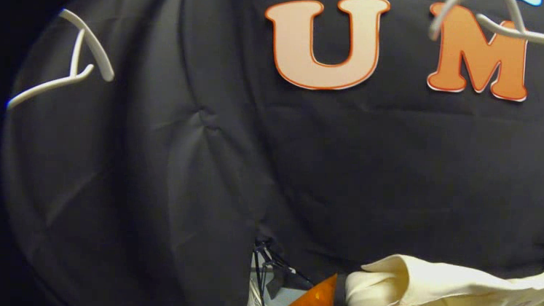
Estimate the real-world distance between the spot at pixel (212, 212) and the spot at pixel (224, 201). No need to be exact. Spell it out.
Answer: Six centimetres
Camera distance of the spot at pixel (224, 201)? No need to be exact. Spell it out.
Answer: Seventy-nine centimetres
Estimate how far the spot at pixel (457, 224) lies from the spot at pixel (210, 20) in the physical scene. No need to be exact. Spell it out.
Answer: One hundred twenty centimetres
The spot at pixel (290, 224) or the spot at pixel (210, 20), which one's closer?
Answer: The spot at pixel (210, 20)
